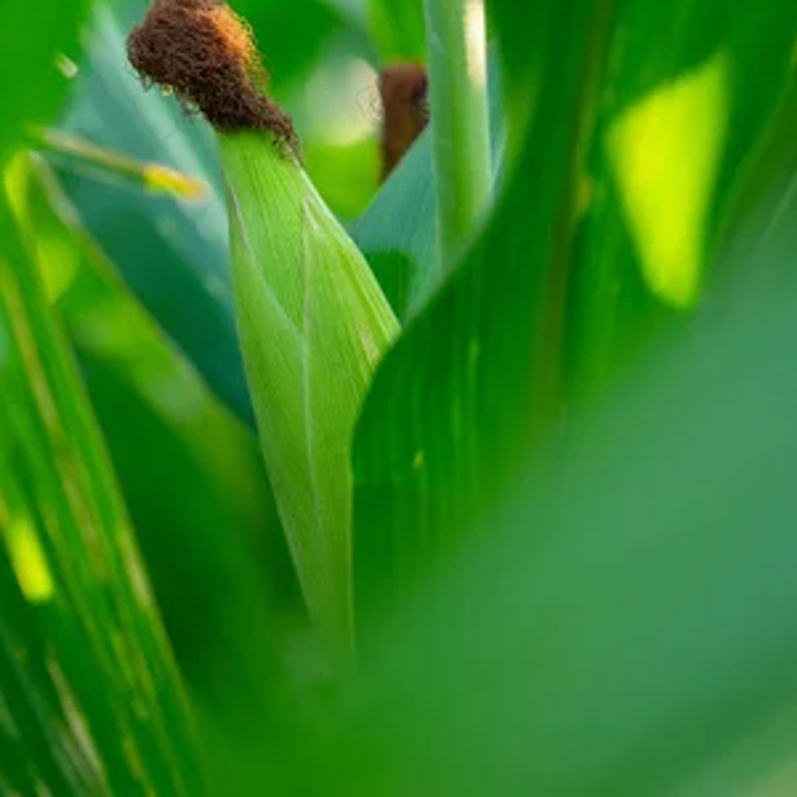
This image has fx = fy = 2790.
Looking at the picture, what's the actual width of the green corn husk?
A. 12 centimetres
B. 17 centimetres
C. 8 centimetres
D. 6 centimetres
-> D
